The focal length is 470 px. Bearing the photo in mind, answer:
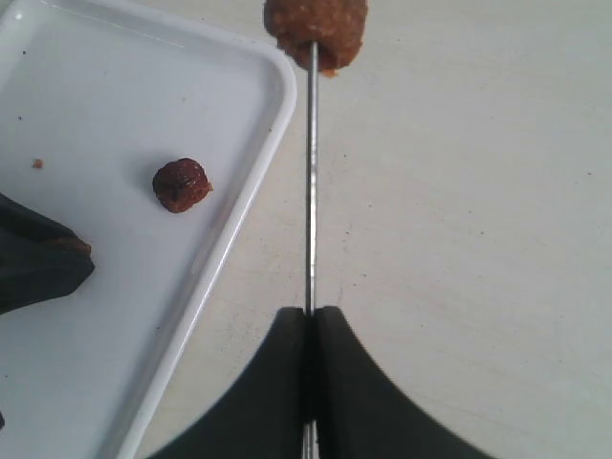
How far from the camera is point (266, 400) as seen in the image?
76mm

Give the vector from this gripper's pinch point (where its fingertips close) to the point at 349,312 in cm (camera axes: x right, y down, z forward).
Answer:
(1.9, 1.2, 9.1)

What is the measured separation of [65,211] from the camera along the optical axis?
0.822ft

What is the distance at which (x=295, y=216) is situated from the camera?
227 millimetres

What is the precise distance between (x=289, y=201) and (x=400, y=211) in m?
0.053

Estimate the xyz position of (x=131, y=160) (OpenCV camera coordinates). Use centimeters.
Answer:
(-9.2, -2.7, 25.1)

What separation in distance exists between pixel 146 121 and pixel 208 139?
38 millimetres

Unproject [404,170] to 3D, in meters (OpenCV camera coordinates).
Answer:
(0.047, -0.019, 0.223)

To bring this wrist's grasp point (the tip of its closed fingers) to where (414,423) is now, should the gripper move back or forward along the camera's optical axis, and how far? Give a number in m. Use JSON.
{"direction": "back", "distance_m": 0.052}

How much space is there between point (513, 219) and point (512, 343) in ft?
0.173

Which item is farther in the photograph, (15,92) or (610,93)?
(15,92)

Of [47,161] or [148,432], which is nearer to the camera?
[148,432]

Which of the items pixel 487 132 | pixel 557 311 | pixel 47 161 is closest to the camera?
pixel 557 311

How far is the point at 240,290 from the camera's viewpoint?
0.224m

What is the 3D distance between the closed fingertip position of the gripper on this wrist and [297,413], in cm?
4.8

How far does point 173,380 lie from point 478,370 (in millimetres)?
135

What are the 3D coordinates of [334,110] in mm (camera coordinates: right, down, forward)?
(15, -50, 237)

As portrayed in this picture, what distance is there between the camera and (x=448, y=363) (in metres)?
0.199

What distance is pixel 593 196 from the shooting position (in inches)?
8.04

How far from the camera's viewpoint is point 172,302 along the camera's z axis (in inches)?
8.95

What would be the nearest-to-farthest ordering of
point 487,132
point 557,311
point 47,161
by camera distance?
point 557,311, point 487,132, point 47,161

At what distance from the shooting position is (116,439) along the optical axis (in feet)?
0.711

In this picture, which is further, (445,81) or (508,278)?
(445,81)

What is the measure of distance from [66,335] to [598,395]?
0.777ft

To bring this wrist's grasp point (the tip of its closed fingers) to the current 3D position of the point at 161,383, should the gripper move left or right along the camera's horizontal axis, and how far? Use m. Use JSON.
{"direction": "left", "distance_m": 0.066}

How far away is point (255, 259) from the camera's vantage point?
0.741 ft

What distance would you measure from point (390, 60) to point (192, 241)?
134 mm
